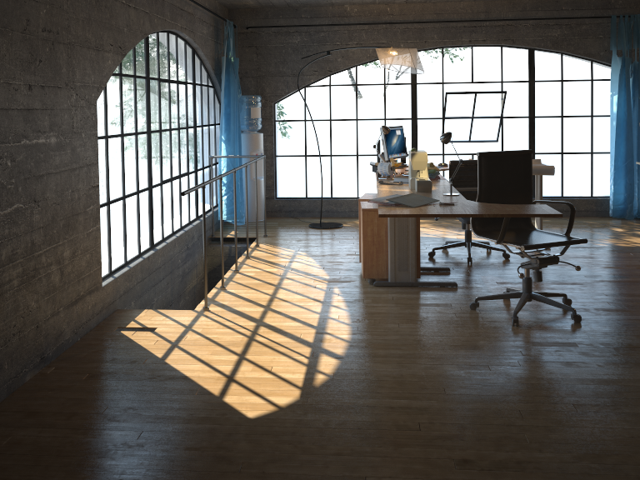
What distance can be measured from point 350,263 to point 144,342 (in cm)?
241

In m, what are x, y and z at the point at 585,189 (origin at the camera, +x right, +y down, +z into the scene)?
(6.09, -1.17, 17.11)

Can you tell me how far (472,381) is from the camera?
3.66 metres

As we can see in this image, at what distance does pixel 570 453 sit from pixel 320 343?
1609mm

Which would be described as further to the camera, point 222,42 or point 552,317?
point 222,42

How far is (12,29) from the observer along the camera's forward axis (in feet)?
11.0

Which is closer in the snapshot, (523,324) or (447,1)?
(523,324)

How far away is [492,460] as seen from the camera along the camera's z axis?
2.88 m

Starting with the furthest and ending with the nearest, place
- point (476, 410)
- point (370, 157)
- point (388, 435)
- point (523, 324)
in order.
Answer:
1. point (370, 157)
2. point (523, 324)
3. point (476, 410)
4. point (388, 435)

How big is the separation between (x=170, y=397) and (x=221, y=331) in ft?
3.27

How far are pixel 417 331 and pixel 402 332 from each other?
9cm

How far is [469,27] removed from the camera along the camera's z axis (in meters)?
8.36

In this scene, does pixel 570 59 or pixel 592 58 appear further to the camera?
pixel 570 59

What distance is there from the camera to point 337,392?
3.52 meters

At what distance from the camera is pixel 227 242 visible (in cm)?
772

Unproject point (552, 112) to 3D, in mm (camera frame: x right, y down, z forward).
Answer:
(5947, -3254, 18799)

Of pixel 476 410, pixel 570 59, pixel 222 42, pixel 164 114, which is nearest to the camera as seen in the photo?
pixel 476 410

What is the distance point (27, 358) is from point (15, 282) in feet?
1.34

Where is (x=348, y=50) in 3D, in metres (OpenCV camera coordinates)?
(0.34, -2.23, 8.50)

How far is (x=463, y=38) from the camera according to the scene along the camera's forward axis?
8389 millimetres

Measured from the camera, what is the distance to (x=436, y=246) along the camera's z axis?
6998mm

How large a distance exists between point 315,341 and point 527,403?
1287 millimetres

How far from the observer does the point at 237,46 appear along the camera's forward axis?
858cm
